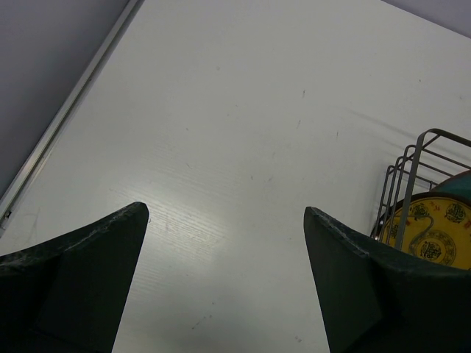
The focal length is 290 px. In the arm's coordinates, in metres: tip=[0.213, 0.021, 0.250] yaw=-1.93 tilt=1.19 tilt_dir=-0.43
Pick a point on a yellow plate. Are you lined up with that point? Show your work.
Yellow plate: pixel (445, 244)
Spot straight below the gripper: (200, 245)
Offset right in the image ≈ 0.284 m
Offset up in the image ≈ -0.001 m
Image right, in the arm's axes = (cos(yaw), sin(yaw)) = (cos(-1.93), sin(-1.93)) = (-0.352, -0.936)
Image up, in the arm's axes = (-sin(yaw), cos(yaw)) = (0.936, -0.352)
Move = offset right · image right + offset up · image up = 0.284 · (-0.352, -0.936) + (-0.001) · (0.936, -0.352) = (-0.101, -0.265) m
Target = tip + move = (0.213, 0.021) + (-0.101, -0.265) = (0.112, -0.244) m
Distance to move = √((-0.101)² + (-0.265)²) = 0.284 m
Lined up (within 0.02 m)? 0.284 ≥ 0.02, so no
